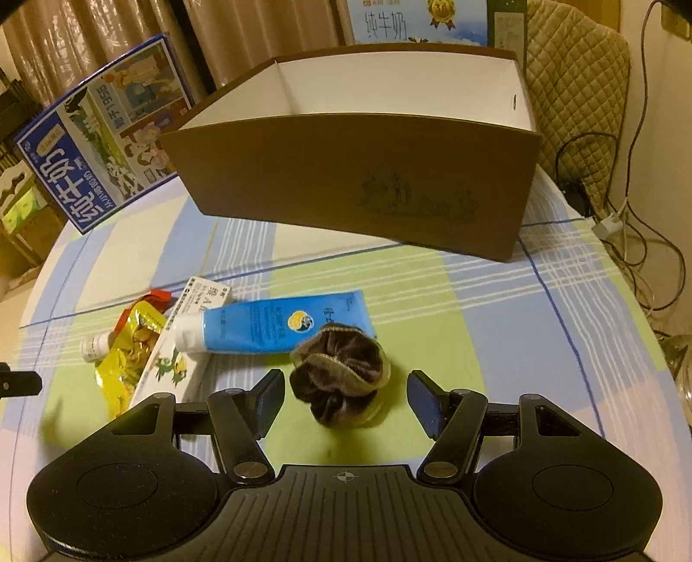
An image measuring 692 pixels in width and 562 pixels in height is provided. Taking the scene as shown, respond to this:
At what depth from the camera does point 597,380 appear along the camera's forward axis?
171 mm

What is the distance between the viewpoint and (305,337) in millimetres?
224

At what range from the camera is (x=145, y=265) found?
329 mm

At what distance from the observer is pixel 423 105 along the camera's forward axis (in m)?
0.379

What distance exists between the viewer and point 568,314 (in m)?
0.207

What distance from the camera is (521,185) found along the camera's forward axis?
7.14 inches

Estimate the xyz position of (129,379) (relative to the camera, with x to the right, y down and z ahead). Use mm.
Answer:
(-186, 69, 227)

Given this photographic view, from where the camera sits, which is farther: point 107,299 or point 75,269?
point 75,269

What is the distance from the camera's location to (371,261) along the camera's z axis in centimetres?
27.2

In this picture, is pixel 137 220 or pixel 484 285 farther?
pixel 137 220

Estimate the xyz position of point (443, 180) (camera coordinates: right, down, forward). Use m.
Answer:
(0.067, -0.081, 0.205)

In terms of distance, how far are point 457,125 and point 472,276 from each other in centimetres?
12.2

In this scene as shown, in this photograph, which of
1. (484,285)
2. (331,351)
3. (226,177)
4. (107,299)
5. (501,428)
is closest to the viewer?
(501,428)

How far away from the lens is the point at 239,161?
0.846 feet

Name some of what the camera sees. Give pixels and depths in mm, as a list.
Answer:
- blue tube [277, 327]: 226 mm
- brown box [359, 182]: 236 mm
- checked tablecloth [433, 298]: 240 mm

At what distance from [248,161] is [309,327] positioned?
15.4 cm

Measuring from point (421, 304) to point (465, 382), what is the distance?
0.069 meters

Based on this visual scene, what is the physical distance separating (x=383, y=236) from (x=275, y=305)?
0.372 feet
